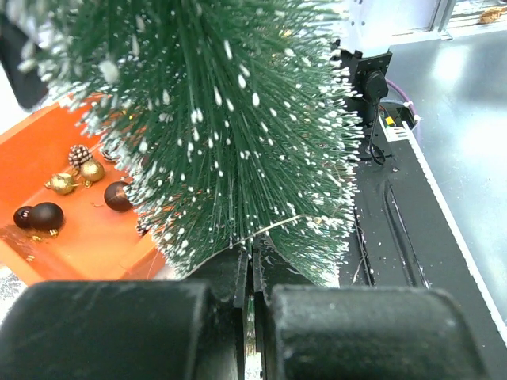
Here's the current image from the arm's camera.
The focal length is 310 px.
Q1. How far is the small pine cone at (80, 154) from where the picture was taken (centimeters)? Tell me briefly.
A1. Estimated at 56 cm.

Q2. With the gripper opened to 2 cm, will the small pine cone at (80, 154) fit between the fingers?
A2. no

